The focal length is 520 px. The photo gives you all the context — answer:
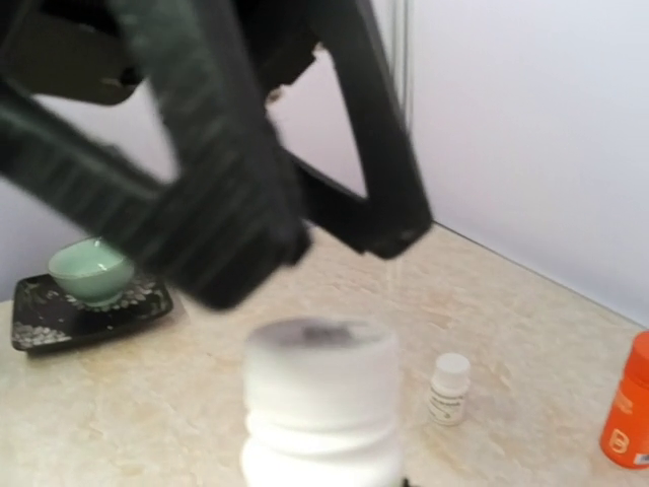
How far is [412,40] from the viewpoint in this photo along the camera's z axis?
872mm

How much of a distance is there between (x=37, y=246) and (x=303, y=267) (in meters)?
0.393

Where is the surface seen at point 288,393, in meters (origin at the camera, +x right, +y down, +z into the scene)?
(-0.005, 0.022, 0.074)

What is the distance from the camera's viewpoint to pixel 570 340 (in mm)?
545

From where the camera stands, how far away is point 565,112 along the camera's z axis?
2.098 feet

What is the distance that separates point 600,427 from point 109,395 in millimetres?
469

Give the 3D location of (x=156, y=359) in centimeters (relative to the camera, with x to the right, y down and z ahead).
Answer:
(-17.6, 12.5, 53.8)

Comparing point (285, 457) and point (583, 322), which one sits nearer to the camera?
point (285, 457)

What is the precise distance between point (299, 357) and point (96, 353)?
545mm

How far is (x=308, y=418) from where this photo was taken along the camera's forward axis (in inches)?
2.87

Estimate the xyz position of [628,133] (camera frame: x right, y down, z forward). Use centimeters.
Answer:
(37.4, -13.3, 56.4)

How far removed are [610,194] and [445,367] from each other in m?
0.362

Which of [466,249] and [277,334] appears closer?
[277,334]

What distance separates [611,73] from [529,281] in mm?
290

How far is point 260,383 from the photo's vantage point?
3.03 inches

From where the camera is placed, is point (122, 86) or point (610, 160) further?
point (610, 160)

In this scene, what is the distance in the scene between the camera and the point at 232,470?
0.399 m

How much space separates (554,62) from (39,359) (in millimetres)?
739

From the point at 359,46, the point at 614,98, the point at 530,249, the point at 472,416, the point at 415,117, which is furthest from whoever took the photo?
the point at 415,117

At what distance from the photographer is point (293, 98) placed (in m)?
0.825

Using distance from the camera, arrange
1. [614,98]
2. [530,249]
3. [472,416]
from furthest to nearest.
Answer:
1. [530,249]
2. [614,98]
3. [472,416]

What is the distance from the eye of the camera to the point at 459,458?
403mm

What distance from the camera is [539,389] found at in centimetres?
47.5
